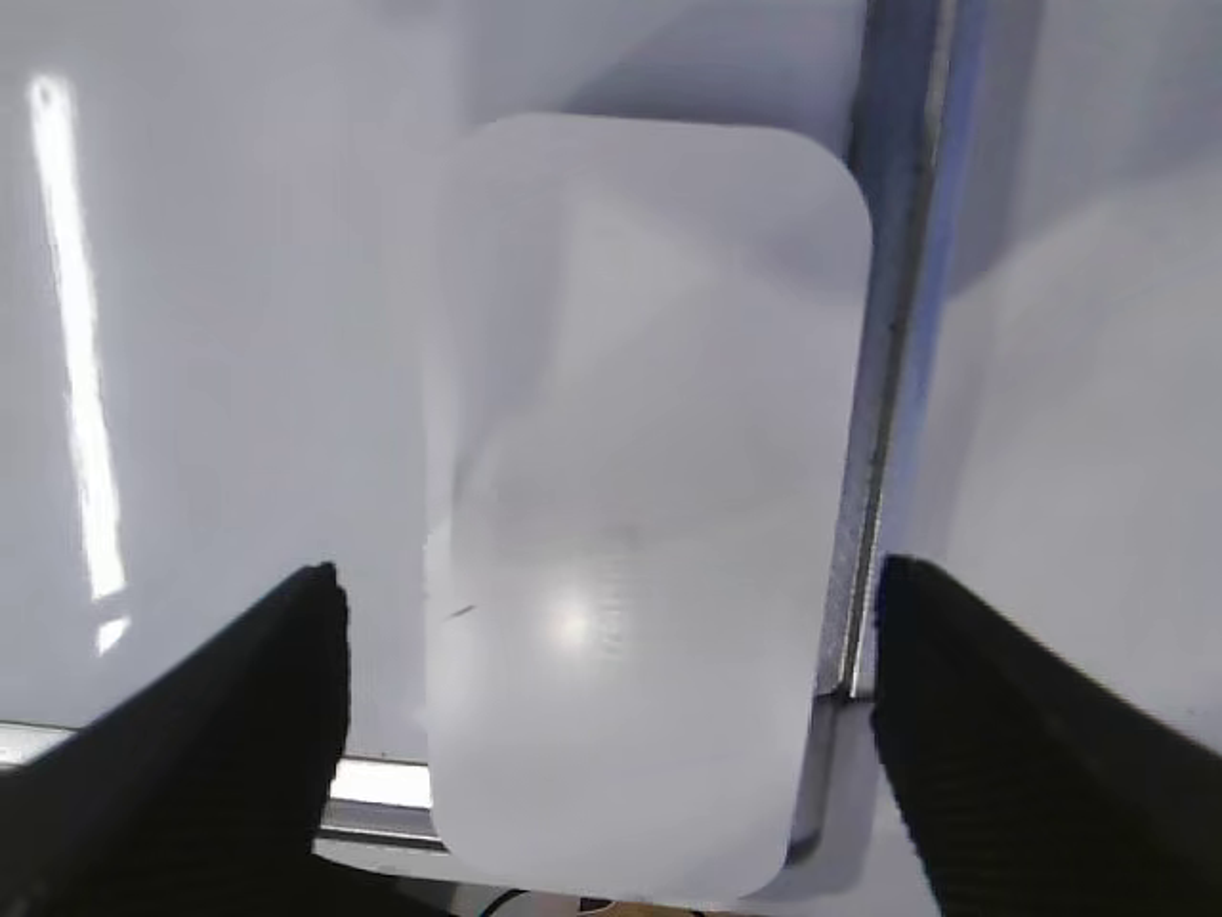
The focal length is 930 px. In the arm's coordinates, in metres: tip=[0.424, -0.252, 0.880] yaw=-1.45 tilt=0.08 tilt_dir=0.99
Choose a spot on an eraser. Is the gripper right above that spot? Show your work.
Eraser: at (638, 499)
Going straight down, the gripper lands at: (611, 549)
Error right in the image ≈ 0.004 m
Error up in the image ≈ 0.008 m
Image right, in the arm's axes = (cos(yaw), sin(yaw)) = (cos(-1.45), sin(-1.45)) = (0.121, -0.993)
Image up, in the arm's axes = (-sin(yaw), cos(yaw)) = (0.993, 0.121)
Move = error right * image right + error up * image up = 0.004 * (0.121, -0.993) + 0.008 * (0.993, 0.121) = (0.008, -0.003) m
Target = tip + move = (0.424, -0.252) + (0.008, -0.003) = (0.432, -0.255) m
Distance to move = sqrt(0.008^2 + (-0.003)^2) = 0.009 m
Lined up (within 0.02 m)? 0.009 < 0.02, so yes
